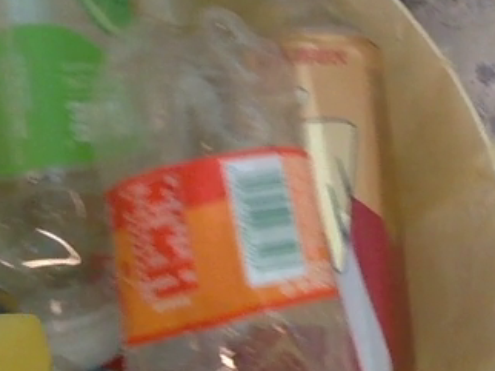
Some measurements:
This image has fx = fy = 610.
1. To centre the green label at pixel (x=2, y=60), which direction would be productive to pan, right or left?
left
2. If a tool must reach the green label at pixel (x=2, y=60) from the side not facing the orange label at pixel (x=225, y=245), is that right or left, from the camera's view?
left
